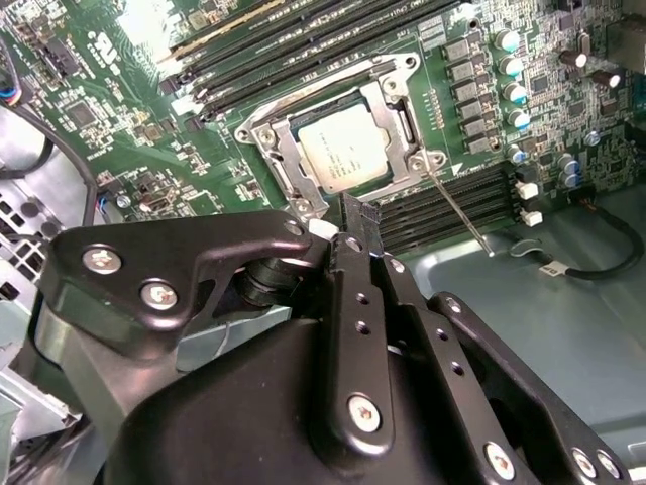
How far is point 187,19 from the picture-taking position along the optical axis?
0.19 m

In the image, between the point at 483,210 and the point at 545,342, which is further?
the point at 483,210

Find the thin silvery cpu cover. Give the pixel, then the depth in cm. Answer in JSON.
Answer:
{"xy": [285, 152], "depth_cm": 21.6}

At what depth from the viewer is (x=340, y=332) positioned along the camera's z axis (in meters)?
0.08

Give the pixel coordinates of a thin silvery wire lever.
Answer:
(459, 211)

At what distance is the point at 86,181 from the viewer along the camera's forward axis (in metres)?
0.22

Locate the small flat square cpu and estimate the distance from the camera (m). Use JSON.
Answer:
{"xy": [343, 151], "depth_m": 0.215}

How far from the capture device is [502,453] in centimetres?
6.8

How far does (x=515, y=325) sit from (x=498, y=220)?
72 millimetres

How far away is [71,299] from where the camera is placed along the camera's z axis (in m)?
0.07

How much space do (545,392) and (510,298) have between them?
5.27 inches

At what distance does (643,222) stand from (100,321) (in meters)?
0.26

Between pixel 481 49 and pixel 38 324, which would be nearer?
pixel 38 324

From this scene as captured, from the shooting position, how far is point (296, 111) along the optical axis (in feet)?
0.68

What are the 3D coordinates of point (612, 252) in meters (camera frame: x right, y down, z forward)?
(0.153, 0.006, 0.209)

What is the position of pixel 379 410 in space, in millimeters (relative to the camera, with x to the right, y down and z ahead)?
(10, 29, 67)

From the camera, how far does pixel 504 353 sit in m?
0.10

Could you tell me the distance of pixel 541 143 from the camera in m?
0.22

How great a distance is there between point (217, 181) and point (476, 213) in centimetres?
15.8

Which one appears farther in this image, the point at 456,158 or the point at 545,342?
the point at 456,158
